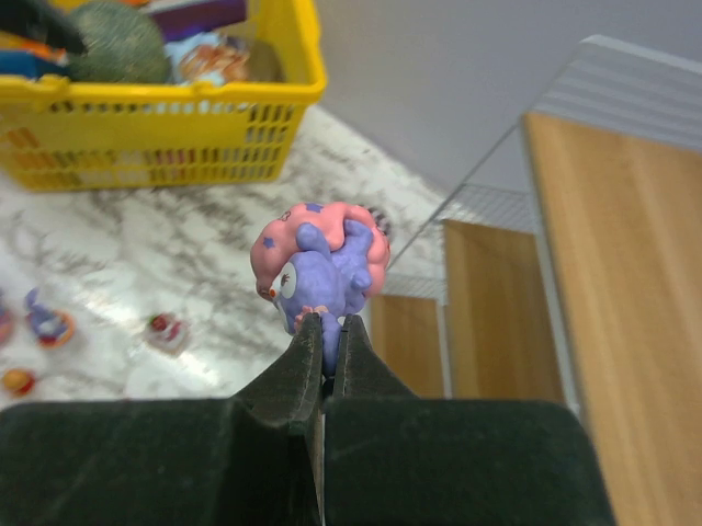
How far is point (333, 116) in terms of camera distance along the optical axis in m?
0.843

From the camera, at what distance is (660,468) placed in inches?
9.45

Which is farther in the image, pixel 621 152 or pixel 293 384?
pixel 621 152

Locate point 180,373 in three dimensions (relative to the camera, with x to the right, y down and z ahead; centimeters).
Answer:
(-23.6, 14.7, 58.3)

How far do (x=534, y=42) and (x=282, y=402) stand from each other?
63.8cm

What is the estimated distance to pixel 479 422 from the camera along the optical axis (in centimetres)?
3.3

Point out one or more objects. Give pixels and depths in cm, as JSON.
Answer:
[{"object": "rounded purple-and-pink plastic bunny", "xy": [330, 253], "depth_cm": 17.3}]

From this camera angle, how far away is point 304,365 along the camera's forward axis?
0.095 meters

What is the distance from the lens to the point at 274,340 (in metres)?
0.634

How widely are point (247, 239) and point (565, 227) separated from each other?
0.505 metres

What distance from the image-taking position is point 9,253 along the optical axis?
0.590 meters

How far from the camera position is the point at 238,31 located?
0.688m

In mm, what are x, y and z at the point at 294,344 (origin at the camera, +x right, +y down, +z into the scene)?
(-15, 20, 110)

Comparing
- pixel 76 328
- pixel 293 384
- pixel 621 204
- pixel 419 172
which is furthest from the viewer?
pixel 419 172

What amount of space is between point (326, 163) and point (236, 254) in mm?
245

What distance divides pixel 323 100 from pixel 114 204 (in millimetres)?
419

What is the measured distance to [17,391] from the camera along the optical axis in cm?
50.6

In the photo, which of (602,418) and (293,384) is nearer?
(293,384)
